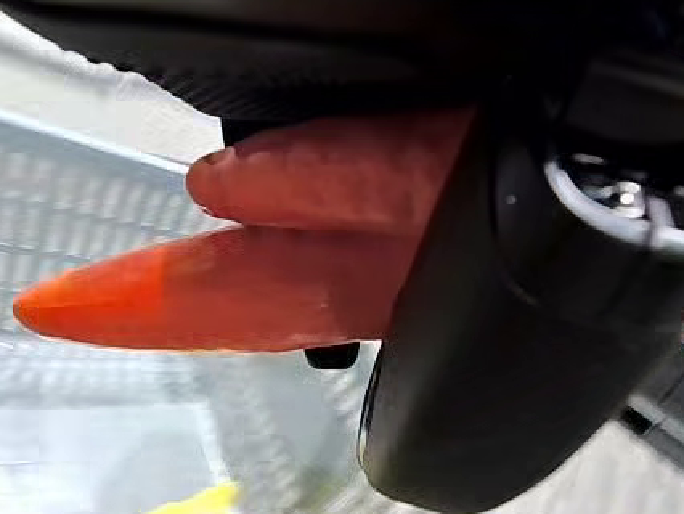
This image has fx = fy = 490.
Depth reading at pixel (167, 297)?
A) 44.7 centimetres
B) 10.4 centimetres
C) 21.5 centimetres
B
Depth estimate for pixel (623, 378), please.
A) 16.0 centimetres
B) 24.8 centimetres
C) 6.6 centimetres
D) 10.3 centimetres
C
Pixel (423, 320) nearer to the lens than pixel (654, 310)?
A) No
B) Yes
A
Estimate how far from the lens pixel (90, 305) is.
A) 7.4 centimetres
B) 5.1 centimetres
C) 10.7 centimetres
C
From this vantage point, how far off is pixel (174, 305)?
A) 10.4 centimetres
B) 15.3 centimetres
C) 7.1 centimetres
A
